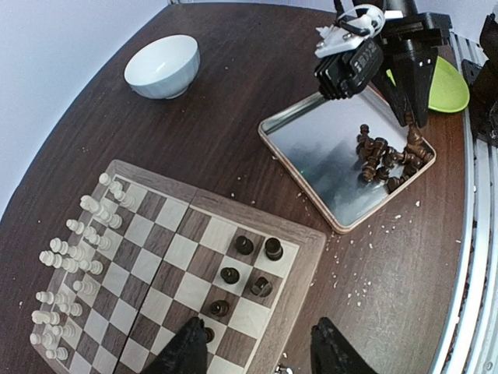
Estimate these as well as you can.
required lateral move for the white bowl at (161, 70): Left.
TCP correction for the green plate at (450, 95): Right: 301 millimeters, up: 99 millimeters.
claw alignment to the metal tray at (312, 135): Right: 66 millimeters, up: 23 millimeters.
end effector to the metal tray axial: 256 millimeters.
fingertip approach offset of the board at (159, 280): 121 millimeters.
Camera frame vertical offset sign from the tool axis for the white bowl: Up.
